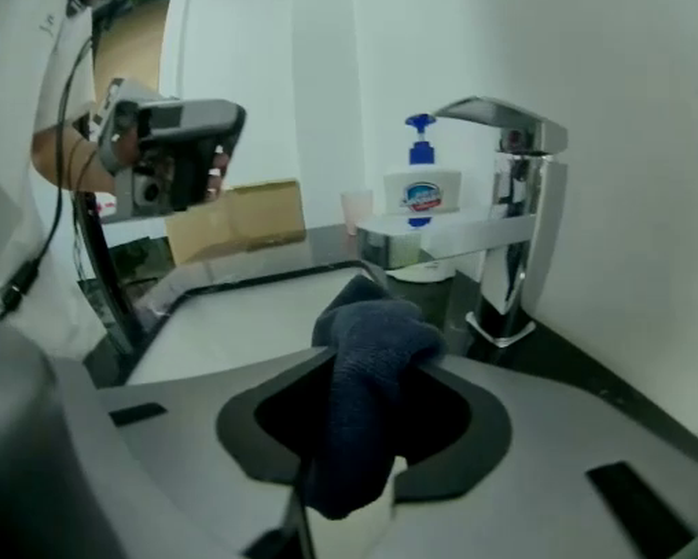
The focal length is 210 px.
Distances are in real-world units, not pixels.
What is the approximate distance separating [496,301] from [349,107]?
24.80 inches

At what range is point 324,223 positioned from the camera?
62.7 cm

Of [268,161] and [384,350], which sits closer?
[384,350]

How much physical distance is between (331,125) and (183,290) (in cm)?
55.4

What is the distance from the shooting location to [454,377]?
7.3 cm

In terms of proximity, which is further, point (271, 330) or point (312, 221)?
point (312, 221)

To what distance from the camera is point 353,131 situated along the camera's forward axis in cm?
51.5

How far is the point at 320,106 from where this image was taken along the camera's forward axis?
18.42 inches

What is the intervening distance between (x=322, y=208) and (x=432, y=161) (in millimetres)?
455

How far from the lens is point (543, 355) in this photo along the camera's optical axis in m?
0.136

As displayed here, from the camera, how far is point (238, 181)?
2.478ft

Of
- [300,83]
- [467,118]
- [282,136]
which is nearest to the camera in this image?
[467,118]

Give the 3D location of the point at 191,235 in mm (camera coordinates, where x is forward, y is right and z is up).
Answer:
(759, -673, 164)

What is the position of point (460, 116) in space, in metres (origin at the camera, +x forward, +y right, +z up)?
(0.087, 0.065, 0.093)

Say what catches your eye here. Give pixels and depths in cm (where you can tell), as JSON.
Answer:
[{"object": "dark blue cloth", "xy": [359, 409], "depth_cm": 8.9}, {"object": "flat spout", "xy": [451, 236]}]

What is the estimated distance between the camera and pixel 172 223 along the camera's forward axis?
705 mm

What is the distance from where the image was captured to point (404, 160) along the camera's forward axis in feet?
1.199

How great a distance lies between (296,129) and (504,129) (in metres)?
0.577
